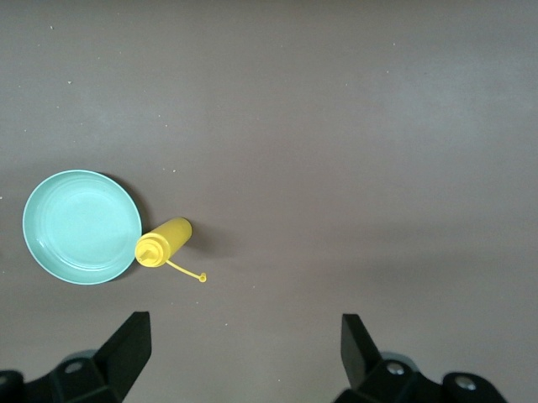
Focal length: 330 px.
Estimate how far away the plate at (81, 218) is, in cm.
58.3
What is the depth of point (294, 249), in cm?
58.3
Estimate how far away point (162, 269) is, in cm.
58.3
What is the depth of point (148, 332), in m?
0.146
